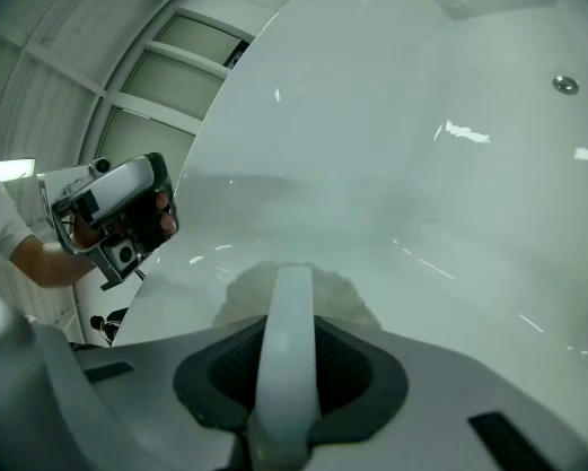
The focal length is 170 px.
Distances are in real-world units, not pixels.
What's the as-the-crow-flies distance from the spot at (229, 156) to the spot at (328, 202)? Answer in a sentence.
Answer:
From the spot at (229, 156) to the spot at (328, 202) it is 20.5 cm.
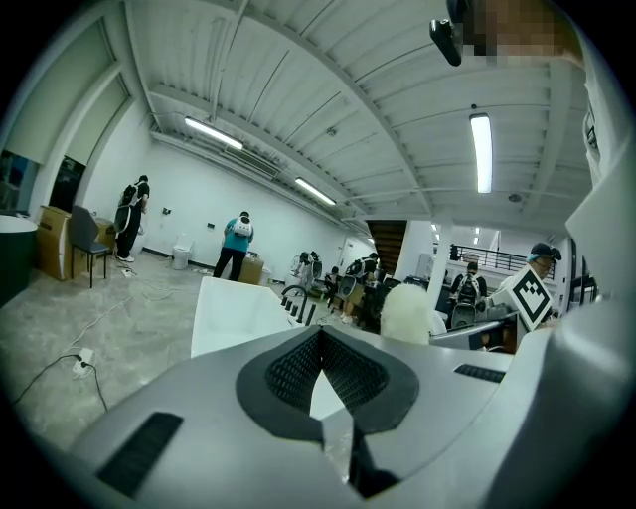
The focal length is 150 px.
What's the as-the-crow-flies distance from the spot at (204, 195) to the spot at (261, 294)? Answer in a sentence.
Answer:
From the spot at (204, 195) to the spot at (261, 294) it is 301.1 cm.
